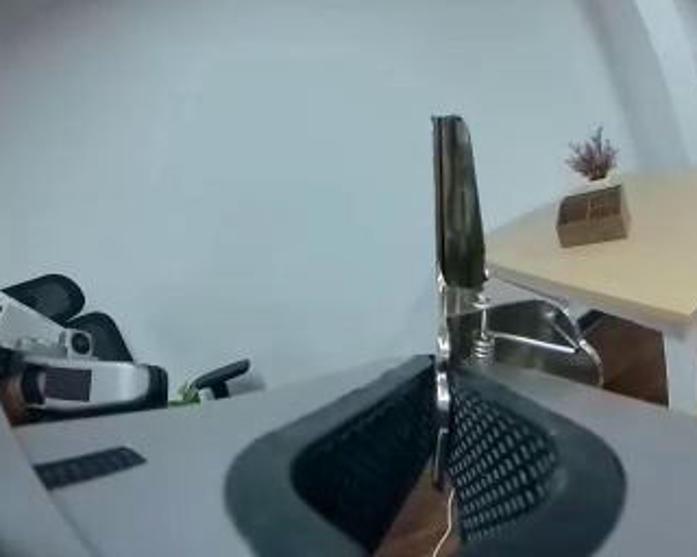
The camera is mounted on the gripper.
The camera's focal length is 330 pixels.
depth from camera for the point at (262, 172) Roughly 1.081 m from the viewpoint.
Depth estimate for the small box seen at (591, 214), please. Around 0.699 m.
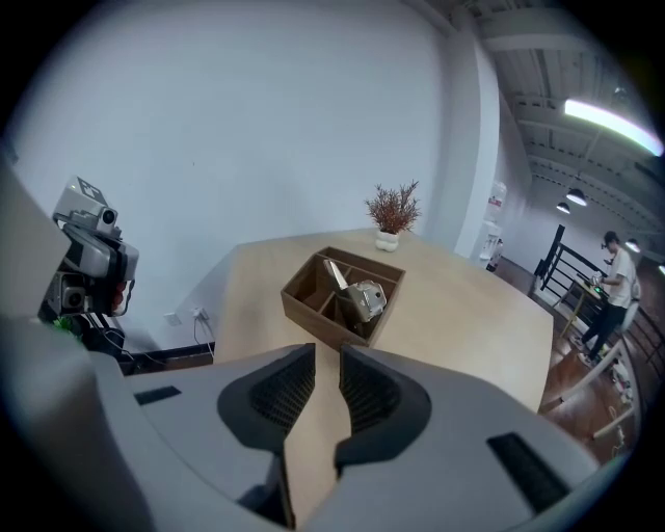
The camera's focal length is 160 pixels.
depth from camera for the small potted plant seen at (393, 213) Roughly 0.518 m from the viewpoint.
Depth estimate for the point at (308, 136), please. Around 0.539 m.
